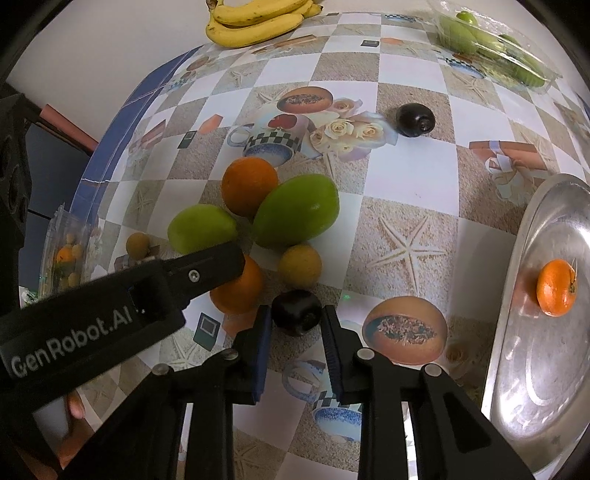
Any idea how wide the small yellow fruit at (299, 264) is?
2.3 centimetres.

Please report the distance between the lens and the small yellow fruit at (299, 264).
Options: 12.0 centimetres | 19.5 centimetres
12.0 centimetres

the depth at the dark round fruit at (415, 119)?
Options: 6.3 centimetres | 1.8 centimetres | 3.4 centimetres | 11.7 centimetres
11.7 centimetres

